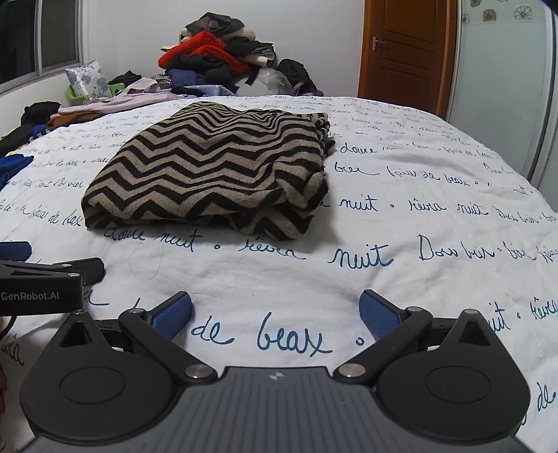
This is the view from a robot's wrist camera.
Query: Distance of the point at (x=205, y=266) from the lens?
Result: It's about 0.165 m away.
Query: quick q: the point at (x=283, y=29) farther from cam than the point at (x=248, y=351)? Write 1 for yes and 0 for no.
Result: 1
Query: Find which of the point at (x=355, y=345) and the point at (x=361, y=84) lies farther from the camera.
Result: The point at (x=361, y=84) lies farther out.
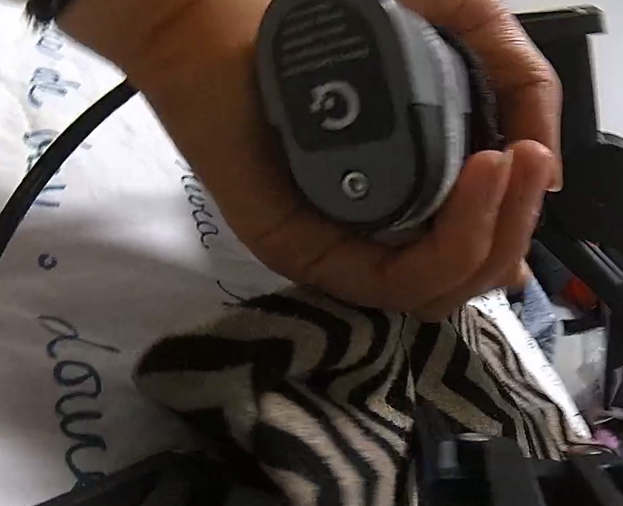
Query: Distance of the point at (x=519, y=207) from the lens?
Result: It's about 0.116 m away.
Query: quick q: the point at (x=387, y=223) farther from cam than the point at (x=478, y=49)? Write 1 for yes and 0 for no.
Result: 0
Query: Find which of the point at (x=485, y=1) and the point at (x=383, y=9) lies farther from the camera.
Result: The point at (x=485, y=1) lies farther out.
